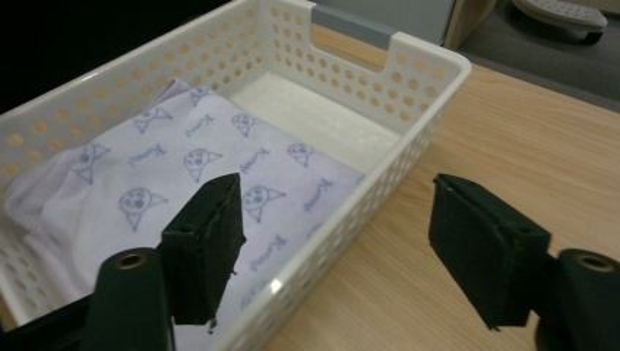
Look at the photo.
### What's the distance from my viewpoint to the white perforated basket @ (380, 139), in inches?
10.8 in

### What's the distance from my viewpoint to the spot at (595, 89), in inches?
45.6 in

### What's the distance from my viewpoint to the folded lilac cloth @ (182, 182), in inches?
8.6 in

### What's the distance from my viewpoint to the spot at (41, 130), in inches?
8.3 in

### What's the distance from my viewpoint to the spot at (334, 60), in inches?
10.9 in

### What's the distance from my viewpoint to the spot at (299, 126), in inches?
11.4 in

